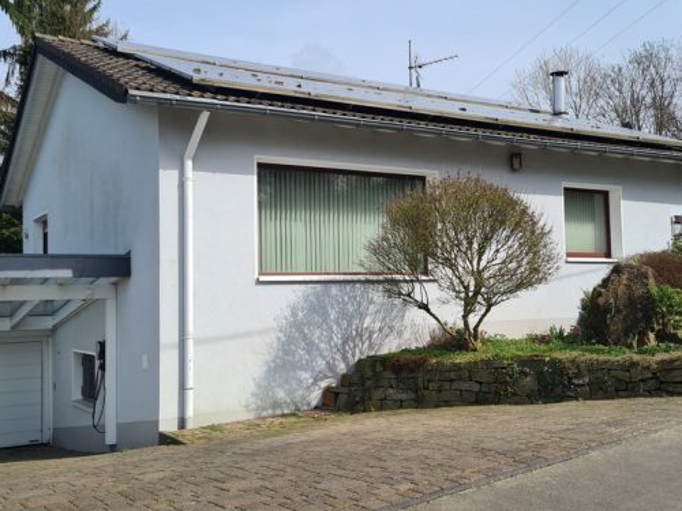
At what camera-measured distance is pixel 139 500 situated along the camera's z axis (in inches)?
219

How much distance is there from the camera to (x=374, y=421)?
8.67 metres

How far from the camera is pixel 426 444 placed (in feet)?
22.0

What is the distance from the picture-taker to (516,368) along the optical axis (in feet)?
30.1

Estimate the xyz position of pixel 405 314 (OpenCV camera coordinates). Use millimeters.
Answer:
(926, 836, 11067)

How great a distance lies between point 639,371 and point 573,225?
4.86m

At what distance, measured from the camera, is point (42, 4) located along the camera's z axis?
28.3 m

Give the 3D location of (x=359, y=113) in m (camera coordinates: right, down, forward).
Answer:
(0.26, -1.97, 10.83)

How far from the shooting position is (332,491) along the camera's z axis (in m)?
5.34

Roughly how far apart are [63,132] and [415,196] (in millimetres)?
7068

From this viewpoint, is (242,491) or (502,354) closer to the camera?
(242,491)

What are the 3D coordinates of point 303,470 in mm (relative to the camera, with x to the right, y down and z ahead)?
(-290, 1682, 6111)

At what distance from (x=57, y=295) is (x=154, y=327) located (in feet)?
5.46

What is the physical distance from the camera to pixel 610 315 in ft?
32.8

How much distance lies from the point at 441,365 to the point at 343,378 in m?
1.51

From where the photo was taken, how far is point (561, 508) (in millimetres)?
4743

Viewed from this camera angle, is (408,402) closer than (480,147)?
Yes

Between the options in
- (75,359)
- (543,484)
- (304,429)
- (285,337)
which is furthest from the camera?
(75,359)

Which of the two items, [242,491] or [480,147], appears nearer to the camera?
[242,491]

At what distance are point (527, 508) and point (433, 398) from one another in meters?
4.90

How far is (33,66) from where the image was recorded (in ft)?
44.1

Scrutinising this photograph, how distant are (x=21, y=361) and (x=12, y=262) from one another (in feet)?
18.0

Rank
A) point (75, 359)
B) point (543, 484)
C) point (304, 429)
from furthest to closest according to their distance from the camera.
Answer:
1. point (75, 359)
2. point (304, 429)
3. point (543, 484)
